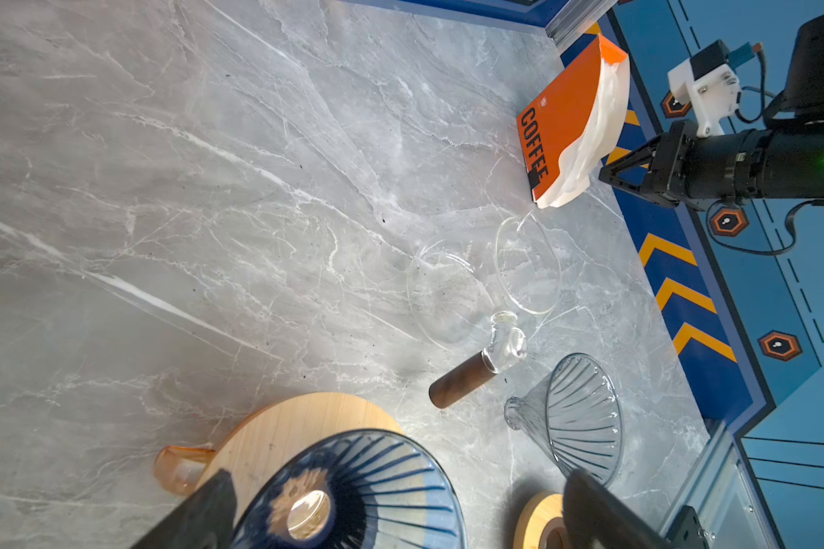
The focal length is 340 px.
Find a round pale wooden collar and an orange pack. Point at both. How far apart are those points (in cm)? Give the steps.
Round pale wooden collar: at (304, 419), depth ~ 16.9 cm
Orange pack: at (570, 124), depth ~ 41.0 cm
Offset in the image plane ~ 35.6 cm
Depth offset = 41.0 - 16.9 = 24.1 cm
Straight-line distance = sqrt(offset in the image plane**2 + depth offset**2) = sqrt(35.6**2 + 24.1**2) = 43.0 cm
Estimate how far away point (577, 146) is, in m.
0.407
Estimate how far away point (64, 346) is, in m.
0.206
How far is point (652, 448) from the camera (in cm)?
48.6
